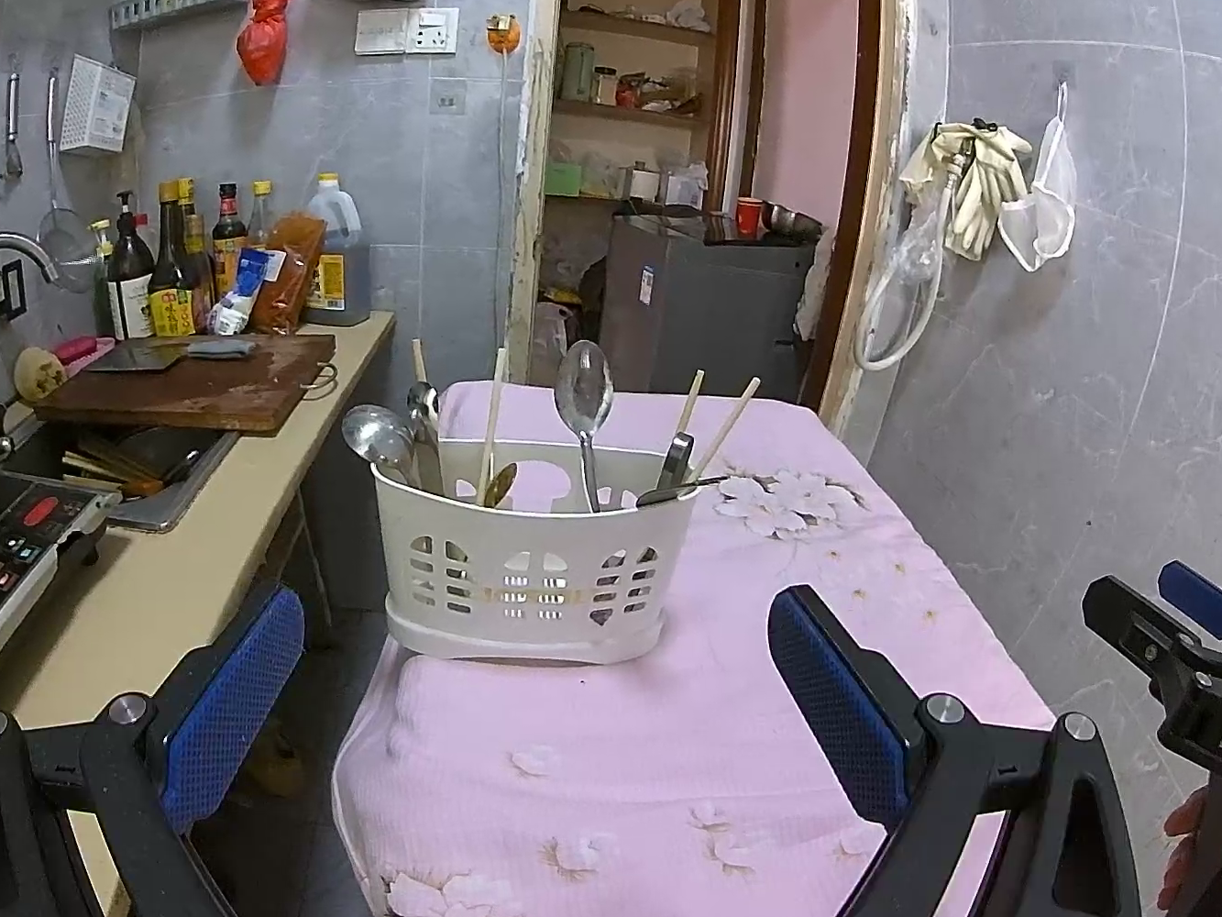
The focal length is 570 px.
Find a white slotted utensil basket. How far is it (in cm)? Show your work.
Pixel: (568, 584)
Opposite edges: (384, 546), (678, 557)
Size in pixels = √((678 − 384)² + (557 − 546)²) = 294 px
True size ≈ 17.2 cm
Distance from the camera = focal length × true size / size in pixels = 570 × 17.2 / 294 = 33.3 cm
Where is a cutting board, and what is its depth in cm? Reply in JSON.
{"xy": [252, 394], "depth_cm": 56.6}
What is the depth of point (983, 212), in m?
0.704
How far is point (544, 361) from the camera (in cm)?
193.3
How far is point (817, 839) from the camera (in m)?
0.213
